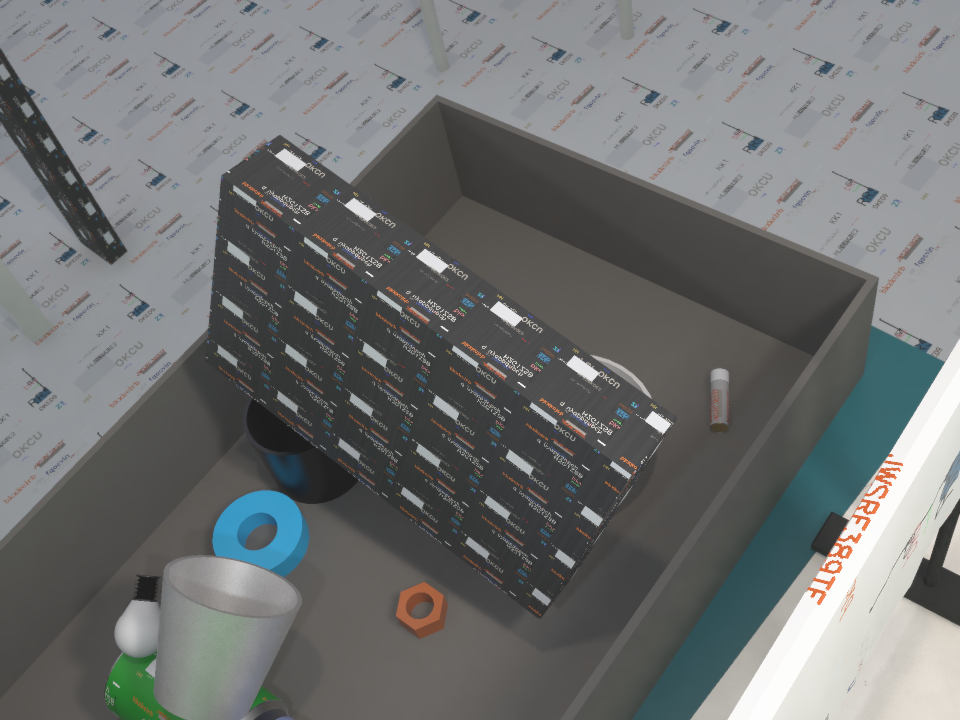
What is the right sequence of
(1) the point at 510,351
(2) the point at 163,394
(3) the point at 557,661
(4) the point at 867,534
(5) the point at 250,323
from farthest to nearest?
(2) the point at 163,394 → (3) the point at 557,661 → (5) the point at 250,323 → (1) the point at 510,351 → (4) the point at 867,534

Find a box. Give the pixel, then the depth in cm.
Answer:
(421, 375), 70.7 cm

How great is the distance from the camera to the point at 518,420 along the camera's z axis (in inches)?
26.66

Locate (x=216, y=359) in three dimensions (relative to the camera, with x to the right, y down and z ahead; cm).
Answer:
(-18.4, 0.0, 84.1)

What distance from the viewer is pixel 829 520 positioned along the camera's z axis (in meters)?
0.86

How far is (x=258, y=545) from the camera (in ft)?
3.06

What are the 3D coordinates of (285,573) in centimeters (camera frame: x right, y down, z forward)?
(-14.7, 16.1, 91.3)

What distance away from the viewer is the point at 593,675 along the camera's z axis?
2.328 feet

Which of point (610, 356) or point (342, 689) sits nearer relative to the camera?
point (342, 689)

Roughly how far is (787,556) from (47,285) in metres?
1.81

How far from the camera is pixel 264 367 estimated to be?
0.81 metres

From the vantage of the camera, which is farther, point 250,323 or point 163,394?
point 163,394

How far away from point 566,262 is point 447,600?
0.32 metres

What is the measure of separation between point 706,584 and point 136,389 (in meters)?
1.51

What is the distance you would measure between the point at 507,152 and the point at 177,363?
32.3cm

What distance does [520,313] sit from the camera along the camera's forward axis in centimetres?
69.6

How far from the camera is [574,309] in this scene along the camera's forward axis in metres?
1.01

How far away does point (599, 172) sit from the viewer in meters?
0.94
